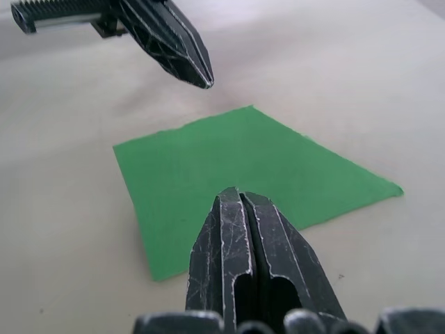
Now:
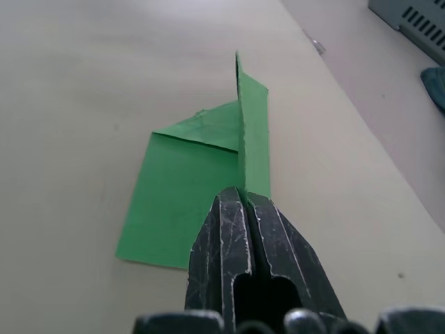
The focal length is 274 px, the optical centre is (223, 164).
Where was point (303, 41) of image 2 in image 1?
out of view
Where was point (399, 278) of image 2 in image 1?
out of view
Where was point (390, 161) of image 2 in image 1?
out of view
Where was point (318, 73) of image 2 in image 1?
out of view
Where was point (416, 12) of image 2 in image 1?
out of view
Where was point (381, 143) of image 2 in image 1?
out of view
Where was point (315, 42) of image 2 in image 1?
out of view
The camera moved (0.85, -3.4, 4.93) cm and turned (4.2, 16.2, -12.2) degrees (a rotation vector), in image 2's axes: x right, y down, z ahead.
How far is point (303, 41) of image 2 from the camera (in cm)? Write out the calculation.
In image 1: out of view, so can't triangulate
Depth by eye ≈ 30.0 cm
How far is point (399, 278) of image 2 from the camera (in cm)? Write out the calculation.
In image 1: out of view, so can't triangulate
Depth by eye ≈ 16.7 cm
